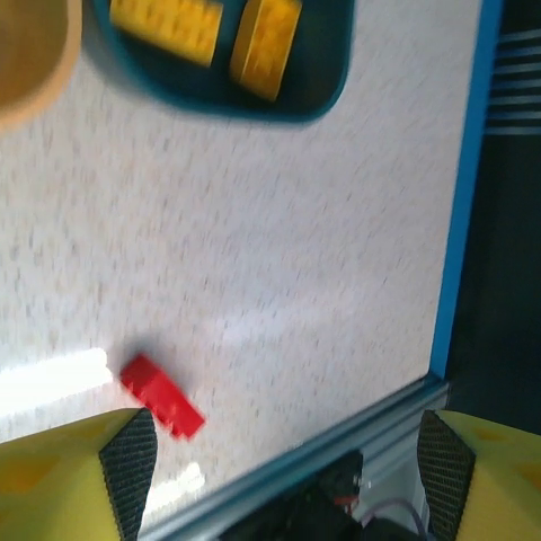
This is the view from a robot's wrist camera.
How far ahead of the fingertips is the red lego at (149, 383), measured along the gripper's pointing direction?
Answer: ~0.147 metres
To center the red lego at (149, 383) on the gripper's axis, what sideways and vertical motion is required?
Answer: left by 0.088 metres / down by 0.119 metres
